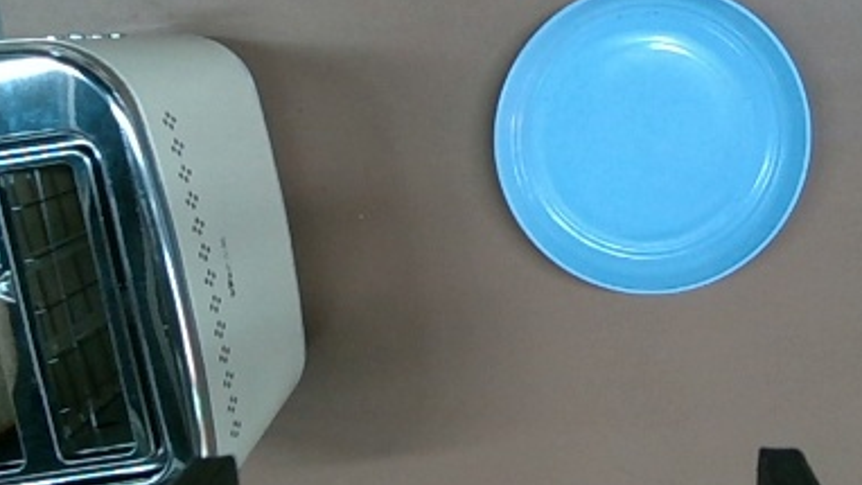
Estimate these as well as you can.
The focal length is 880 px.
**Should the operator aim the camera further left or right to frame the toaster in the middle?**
left

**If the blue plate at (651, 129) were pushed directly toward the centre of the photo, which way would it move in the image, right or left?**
left

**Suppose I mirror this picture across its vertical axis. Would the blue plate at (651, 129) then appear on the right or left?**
left

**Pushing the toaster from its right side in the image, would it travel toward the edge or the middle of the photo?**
the edge

